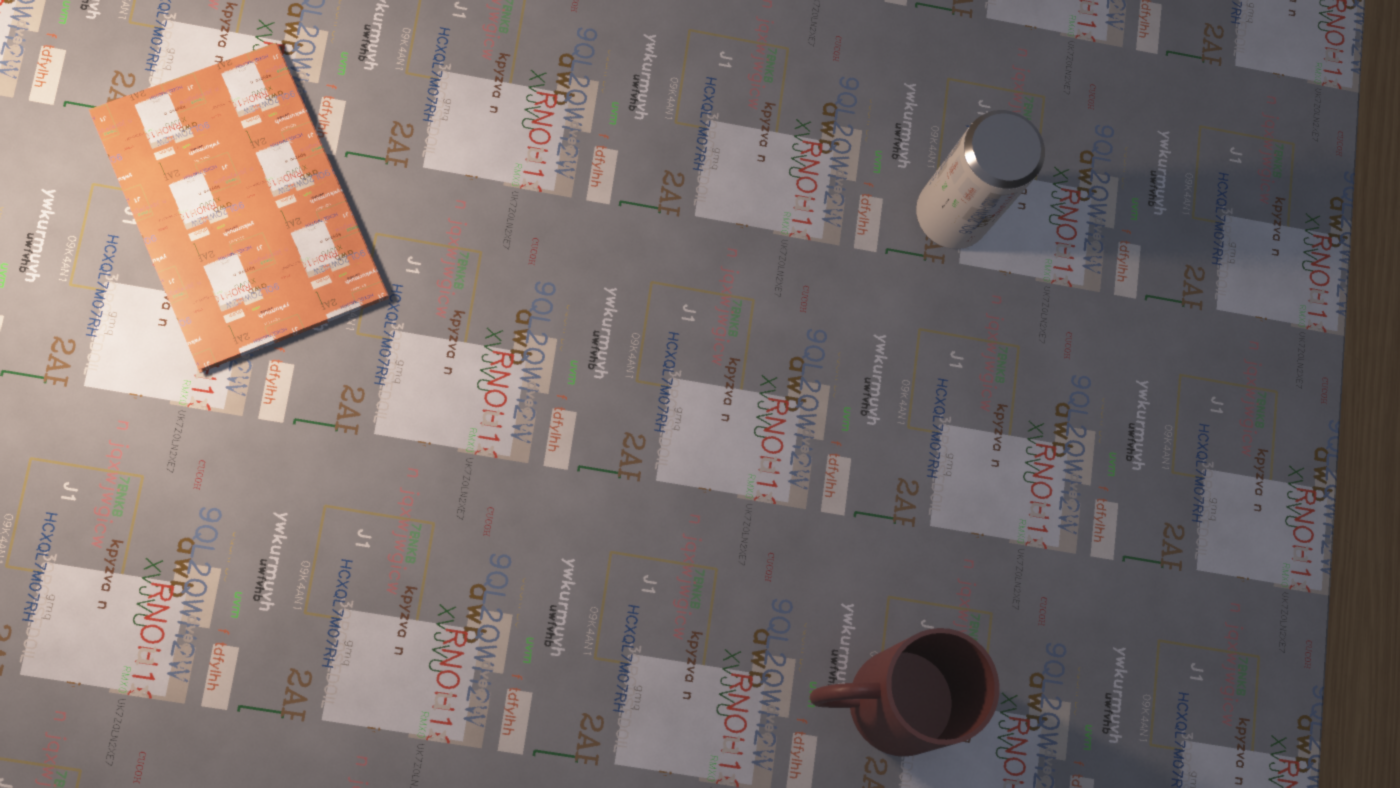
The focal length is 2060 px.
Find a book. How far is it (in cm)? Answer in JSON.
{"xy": [238, 206], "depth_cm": 135.7}
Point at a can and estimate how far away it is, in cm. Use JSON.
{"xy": [980, 179], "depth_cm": 130.6}
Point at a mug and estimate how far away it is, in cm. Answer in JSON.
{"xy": [924, 692], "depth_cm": 135.0}
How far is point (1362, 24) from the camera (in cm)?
151.9
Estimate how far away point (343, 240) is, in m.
1.36
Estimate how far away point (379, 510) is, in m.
1.33
